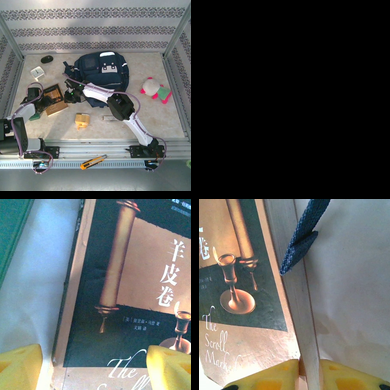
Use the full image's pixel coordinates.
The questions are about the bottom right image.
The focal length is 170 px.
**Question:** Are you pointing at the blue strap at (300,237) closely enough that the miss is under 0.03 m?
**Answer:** No

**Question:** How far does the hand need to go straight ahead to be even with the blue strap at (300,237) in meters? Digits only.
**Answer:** 0.006

